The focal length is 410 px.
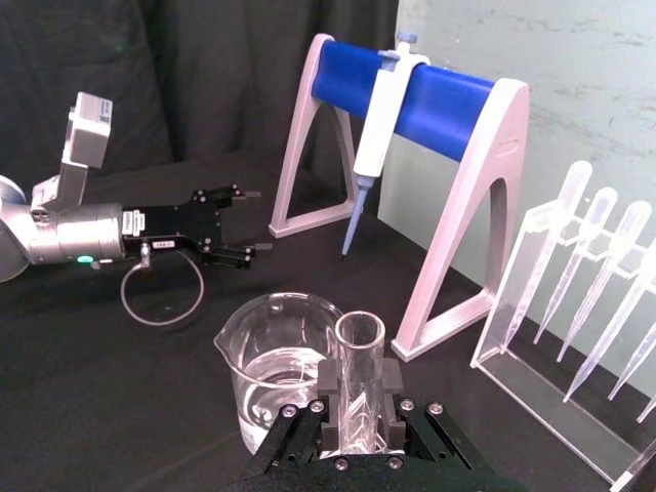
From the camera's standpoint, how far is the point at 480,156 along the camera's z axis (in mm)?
333

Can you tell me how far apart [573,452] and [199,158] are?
79.6cm

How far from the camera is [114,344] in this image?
43.7cm

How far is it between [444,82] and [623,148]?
16.76 inches

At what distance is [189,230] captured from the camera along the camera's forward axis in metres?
0.426

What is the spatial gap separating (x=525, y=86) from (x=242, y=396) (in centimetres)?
32.1

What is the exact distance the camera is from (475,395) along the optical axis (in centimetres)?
40.6

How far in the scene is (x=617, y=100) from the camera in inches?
23.63

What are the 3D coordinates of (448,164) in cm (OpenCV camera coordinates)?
(26.8, -18.2, 89.0)

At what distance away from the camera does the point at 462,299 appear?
1.721ft

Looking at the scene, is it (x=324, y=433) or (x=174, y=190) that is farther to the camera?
(x=174, y=190)

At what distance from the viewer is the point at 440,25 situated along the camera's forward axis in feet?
2.628

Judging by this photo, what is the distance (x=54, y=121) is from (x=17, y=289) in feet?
1.110

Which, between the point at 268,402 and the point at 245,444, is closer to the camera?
the point at 268,402

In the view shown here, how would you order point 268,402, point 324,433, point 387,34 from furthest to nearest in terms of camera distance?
point 387,34 → point 268,402 → point 324,433

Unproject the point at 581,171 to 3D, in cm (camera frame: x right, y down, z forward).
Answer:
(18.8, -5.6, 29.6)

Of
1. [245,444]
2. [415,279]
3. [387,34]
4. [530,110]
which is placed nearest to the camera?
[245,444]

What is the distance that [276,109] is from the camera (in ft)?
2.910

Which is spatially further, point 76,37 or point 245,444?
point 76,37

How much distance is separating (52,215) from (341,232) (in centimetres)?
39.3

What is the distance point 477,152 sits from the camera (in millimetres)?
334

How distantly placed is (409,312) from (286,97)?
0.627 metres

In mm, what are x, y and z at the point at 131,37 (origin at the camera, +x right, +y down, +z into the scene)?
(-332, -356, 679)
